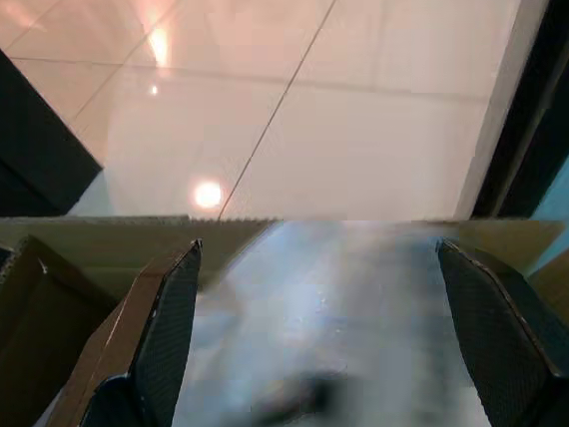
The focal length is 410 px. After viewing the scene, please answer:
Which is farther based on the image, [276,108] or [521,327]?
[276,108]

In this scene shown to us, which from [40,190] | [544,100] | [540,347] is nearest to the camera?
[540,347]

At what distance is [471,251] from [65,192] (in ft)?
3.064

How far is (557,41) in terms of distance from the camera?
0.767 ft

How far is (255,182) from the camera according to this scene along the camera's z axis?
0.902 metres

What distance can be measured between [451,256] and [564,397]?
41 mm

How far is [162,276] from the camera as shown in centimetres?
8.6

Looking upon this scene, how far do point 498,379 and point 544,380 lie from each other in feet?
0.046

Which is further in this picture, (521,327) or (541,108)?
(541,108)

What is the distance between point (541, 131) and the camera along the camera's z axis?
268 mm

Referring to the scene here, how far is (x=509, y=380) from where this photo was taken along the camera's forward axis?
7.7 centimetres

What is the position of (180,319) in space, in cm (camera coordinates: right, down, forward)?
(-2.3, 2.3, 8.9)

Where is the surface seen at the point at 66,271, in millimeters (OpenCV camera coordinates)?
(-191, 51, 355)

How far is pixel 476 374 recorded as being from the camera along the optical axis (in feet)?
0.294

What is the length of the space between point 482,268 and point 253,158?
88.8 centimetres

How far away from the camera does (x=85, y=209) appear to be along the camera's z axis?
37.88 inches

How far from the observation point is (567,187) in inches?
10.98

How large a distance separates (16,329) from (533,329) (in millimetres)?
366

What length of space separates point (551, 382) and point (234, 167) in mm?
923

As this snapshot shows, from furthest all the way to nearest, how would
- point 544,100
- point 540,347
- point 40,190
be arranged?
point 40,190, point 544,100, point 540,347

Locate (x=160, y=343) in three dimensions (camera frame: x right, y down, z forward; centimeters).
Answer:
(-2.4, 2.5, 7.7)

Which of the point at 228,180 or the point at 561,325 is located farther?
the point at 228,180

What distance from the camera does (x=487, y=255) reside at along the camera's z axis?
0.310ft
